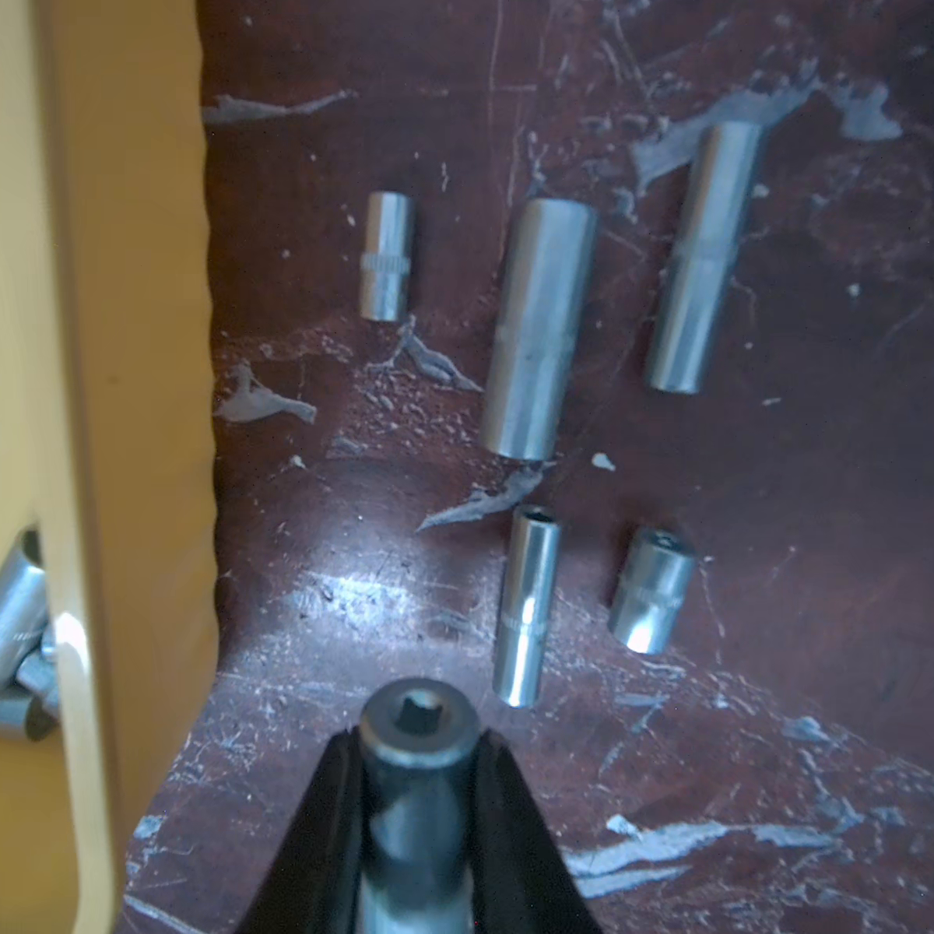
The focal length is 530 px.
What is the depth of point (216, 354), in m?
0.131
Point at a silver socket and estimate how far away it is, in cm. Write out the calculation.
Location: (702, 261)
Edge pixels: (674, 248), (733, 263)
Span in the image = sqrt((733 - 674)^2 + (263 - 248)^2) = 61 px
Actual span: about 1.2 cm
Depth = focal length * actual span / span in the image = 530 * 1.2 / 61 = 10.4 cm
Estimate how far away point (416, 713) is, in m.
0.089
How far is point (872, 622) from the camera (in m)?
0.128
